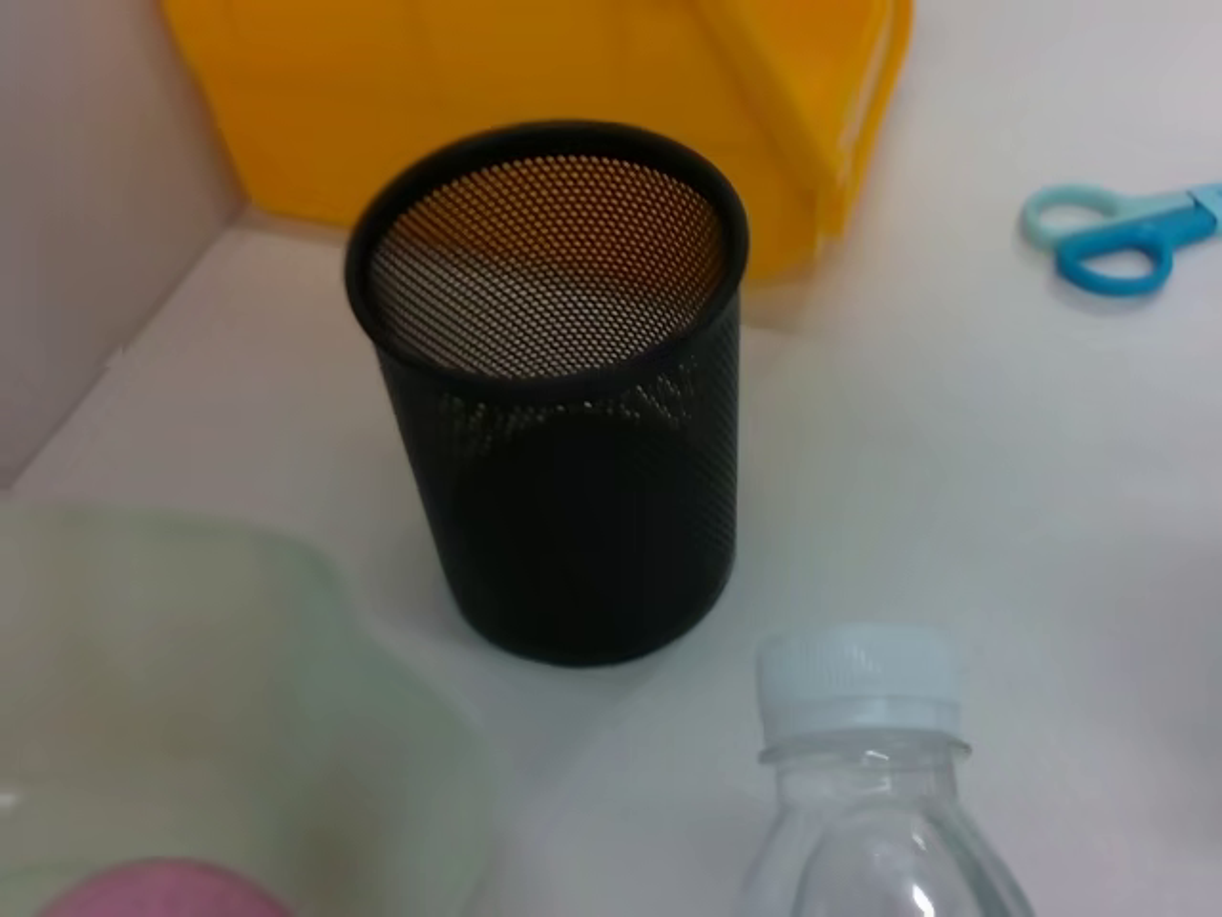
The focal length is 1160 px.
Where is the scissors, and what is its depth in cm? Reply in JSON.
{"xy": [1117, 234], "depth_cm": 36.6}
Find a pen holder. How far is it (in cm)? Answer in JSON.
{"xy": [556, 383], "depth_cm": 21.2}
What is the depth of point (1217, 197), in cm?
37.3
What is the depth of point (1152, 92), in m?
0.424
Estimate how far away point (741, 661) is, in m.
0.288
